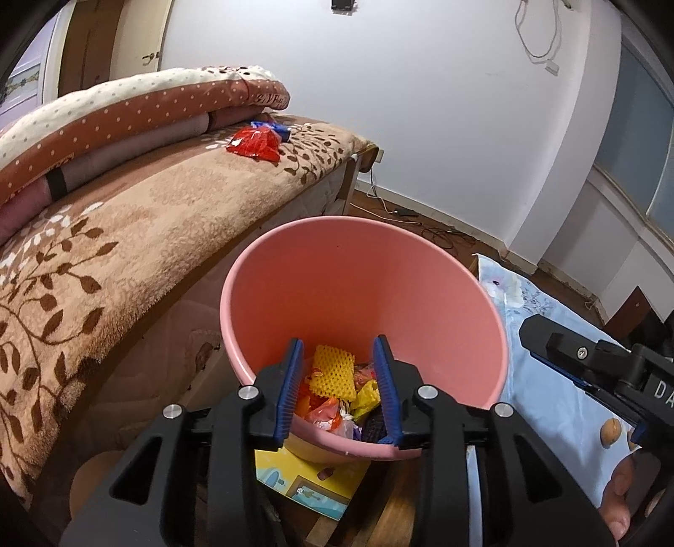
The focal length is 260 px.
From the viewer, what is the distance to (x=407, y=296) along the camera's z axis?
0.28m

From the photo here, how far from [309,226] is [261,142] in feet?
0.83

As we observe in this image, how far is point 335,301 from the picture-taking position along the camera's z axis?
0.30 meters

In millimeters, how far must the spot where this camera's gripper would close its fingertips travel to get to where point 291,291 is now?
137

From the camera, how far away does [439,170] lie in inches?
56.56

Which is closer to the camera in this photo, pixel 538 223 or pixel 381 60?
pixel 381 60

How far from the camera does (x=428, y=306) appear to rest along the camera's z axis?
26.8cm

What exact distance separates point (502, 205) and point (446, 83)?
0.85m

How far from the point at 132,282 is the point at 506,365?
30.7 centimetres

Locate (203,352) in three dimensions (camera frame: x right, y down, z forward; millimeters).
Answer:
(-180, 101, 303)

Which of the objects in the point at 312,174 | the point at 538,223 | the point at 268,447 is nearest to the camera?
the point at 268,447

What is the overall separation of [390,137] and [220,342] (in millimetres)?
1522

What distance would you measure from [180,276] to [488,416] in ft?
0.81

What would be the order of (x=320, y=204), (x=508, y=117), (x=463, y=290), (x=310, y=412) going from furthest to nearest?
(x=508, y=117)
(x=320, y=204)
(x=310, y=412)
(x=463, y=290)

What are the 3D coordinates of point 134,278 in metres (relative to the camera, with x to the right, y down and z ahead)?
(-0.175, 0.001, 0.173)

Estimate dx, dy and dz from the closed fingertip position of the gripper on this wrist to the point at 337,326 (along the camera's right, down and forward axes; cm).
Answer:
(0.0, 2.8, 19.7)

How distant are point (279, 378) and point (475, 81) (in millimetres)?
1699

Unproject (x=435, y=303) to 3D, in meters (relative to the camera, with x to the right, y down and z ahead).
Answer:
(0.103, 0.027, 0.260)

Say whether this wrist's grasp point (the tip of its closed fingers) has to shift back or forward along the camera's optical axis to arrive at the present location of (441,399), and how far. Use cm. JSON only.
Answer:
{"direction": "back", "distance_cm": 5.9}

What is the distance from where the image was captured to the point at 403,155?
1.46 m

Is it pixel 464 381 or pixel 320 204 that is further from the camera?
pixel 320 204

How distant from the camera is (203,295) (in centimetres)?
26.5

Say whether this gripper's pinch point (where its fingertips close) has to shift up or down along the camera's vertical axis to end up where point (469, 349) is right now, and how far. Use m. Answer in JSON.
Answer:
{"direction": "down", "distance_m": 0.031}

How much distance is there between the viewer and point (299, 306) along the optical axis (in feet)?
0.92

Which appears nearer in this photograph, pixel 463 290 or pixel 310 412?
pixel 463 290

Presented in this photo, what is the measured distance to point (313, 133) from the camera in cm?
61.1

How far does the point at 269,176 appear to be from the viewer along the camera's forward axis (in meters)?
0.37
